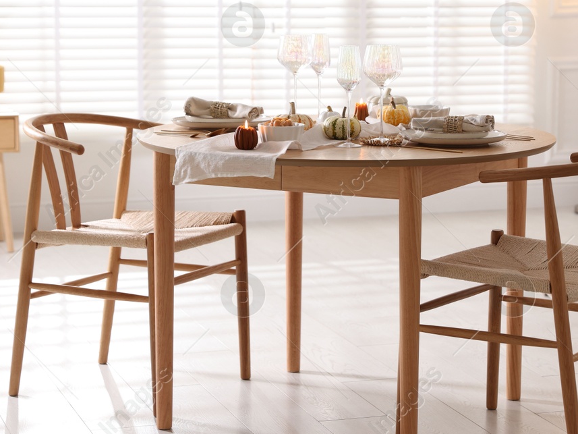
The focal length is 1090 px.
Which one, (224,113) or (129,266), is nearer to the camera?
(224,113)

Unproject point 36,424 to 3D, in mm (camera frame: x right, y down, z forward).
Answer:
(-636, 523, 2843)

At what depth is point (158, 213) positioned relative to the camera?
2.69m

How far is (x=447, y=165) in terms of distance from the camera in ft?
8.23

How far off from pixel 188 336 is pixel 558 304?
1.51 metres

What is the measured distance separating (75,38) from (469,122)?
9.77 feet

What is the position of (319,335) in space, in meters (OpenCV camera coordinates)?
(0.10, 0.38, 3.56)

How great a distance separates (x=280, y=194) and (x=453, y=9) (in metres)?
1.29

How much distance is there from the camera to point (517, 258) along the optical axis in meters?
2.63

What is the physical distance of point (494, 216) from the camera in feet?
18.1

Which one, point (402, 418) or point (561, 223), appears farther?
point (561, 223)

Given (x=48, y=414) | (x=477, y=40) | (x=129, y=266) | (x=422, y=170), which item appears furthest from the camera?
(x=477, y=40)

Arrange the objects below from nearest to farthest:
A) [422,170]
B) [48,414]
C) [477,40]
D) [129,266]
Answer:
[422,170] < [48,414] < [129,266] < [477,40]

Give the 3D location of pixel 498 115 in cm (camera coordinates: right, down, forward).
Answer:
(109, -53, 557)

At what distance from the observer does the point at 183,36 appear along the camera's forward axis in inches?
207

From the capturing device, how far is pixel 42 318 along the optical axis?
12.6 feet

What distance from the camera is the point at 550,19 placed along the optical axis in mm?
5571

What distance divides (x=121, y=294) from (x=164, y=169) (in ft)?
1.30

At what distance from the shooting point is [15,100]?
16.8 feet

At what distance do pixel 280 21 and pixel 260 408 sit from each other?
9.22 ft

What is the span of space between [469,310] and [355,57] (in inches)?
55.6

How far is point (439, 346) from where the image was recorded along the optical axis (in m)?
3.44
